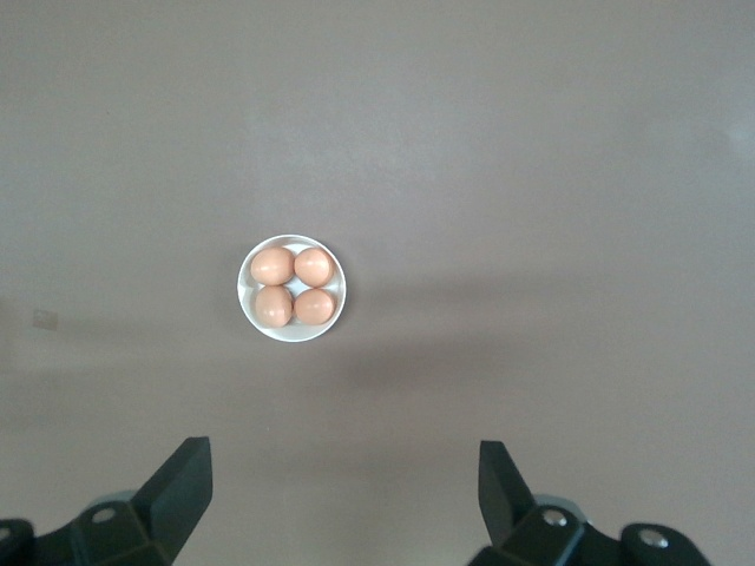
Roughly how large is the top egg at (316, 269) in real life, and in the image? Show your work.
Actual size ~ 4.2 cm
Opposite edges: (300, 253), (328, 281)
Size in the image = sqrt((328 - 300)**2 + (281 - 253)**2) = 40 px
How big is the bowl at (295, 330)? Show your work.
Actual size ~ 12.3 cm
Opposite edges: (237, 288), (346, 288)
Size in the image = 346 - 237 = 109 px
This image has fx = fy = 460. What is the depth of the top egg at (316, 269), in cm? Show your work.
Depth = focal length * actual size / size in the image = 460 * 4.2 / 40 = 48.3 cm
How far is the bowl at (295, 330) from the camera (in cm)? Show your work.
Depth = focal length * actual size / size in the image = 460 * 12.3 / 109 = 51.9 cm
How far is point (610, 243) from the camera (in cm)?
53.9
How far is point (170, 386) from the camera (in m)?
0.567
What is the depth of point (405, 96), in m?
0.517
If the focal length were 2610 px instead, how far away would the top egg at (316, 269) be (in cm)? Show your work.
Depth = focal length * actual size / size in the image = 2610 * 4.2 / 40 = 274.1 cm
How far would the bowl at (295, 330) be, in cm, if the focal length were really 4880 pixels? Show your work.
Depth = focal length * actual size / size in the image = 4880 * 12.3 / 109 = 550.7 cm
